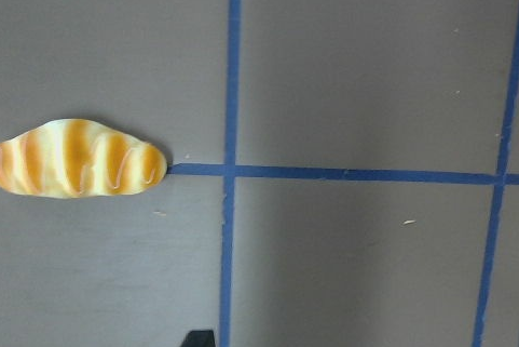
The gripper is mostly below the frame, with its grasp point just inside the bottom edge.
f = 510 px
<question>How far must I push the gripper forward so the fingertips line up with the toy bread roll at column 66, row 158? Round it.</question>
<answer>I'd say 0.23 m.</answer>
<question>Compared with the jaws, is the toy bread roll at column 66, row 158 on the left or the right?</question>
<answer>The answer is left.</answer>
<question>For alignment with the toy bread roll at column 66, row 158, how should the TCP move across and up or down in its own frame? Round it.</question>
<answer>Move the gripper 0.21 m left and 0.04 m up.</answer>
